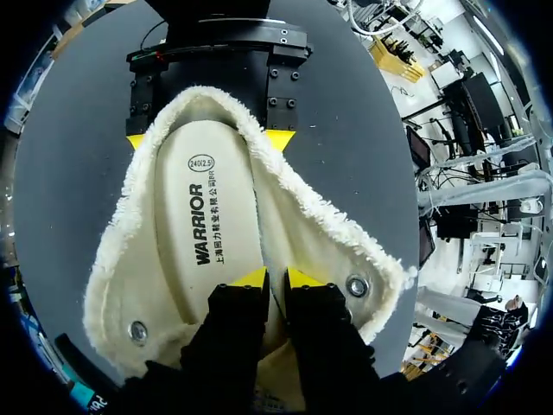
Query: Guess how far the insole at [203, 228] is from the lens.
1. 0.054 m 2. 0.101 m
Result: 2.
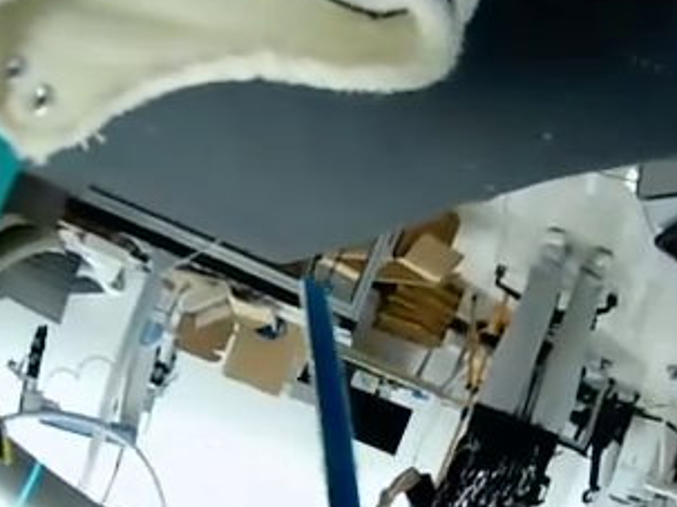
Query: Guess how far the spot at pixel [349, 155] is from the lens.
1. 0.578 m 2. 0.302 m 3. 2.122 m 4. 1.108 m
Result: 2.
